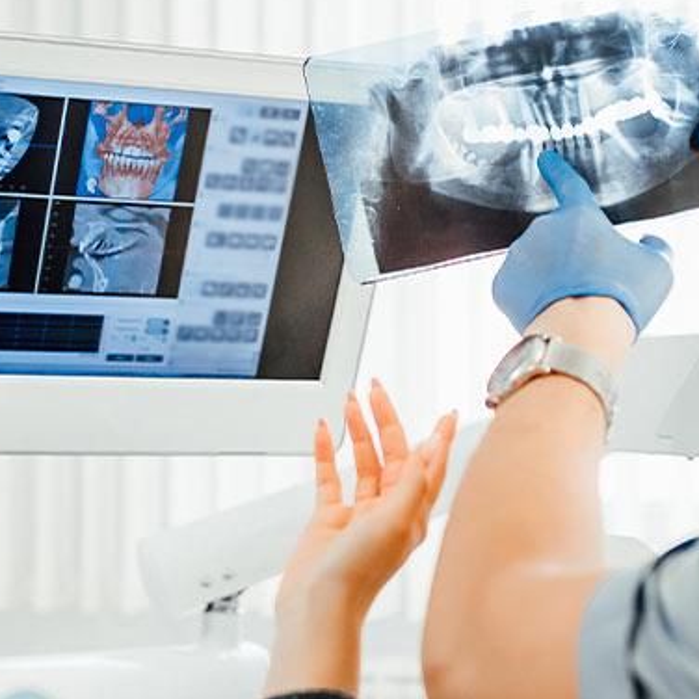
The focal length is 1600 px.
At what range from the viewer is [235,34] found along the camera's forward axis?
106 inches

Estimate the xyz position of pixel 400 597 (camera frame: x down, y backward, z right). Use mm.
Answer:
(408, -2610, 84)

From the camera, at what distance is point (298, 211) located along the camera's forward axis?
5.03 feet

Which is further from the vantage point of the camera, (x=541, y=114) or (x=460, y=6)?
(x=460, y=6)

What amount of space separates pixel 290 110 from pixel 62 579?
1.42m

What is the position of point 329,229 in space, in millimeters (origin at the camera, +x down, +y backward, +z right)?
(-116, -1562, -19)

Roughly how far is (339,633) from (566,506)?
182 millimetres

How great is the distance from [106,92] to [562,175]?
46 cm

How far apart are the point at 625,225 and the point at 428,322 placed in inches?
56.5

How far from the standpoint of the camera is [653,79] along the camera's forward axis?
3.88ft

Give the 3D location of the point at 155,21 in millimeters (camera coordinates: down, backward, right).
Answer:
(-547, -2711, -324)

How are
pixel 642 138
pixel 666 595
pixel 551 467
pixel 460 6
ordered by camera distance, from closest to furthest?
1. pixel 666 595
2. pixel 551 467
3. pixel 642 138
4. pixel 460 6

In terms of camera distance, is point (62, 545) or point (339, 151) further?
point (62, 545)

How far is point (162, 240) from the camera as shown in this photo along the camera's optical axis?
1.48 metres

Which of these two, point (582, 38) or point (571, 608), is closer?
point (571, 608)

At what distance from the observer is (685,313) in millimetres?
2583

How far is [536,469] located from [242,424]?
720 mm

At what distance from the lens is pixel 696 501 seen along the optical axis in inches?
100

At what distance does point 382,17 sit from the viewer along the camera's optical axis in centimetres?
267

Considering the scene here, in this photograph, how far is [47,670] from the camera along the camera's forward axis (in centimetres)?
143

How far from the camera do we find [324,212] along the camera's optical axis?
1545 millimetres

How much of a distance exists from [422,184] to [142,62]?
338 mm

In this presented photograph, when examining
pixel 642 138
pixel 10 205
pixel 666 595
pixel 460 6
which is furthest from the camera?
pixel 460 6
